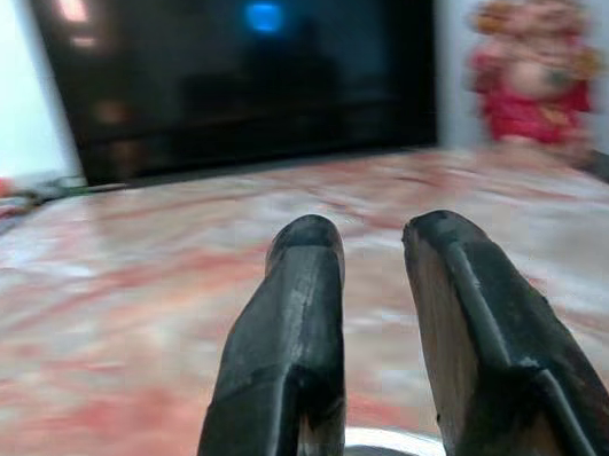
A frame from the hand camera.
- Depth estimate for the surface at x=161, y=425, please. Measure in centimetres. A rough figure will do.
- Close to 28 cm.
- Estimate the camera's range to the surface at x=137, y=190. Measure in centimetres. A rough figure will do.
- It's 88 cm away.
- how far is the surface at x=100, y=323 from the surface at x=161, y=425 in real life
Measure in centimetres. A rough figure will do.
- About 16 cm.
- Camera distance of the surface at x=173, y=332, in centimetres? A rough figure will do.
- The depth is 38 cm.
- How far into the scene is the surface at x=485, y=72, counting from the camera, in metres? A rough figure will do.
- Approximately 1.05 m.
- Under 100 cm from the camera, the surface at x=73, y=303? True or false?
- True.
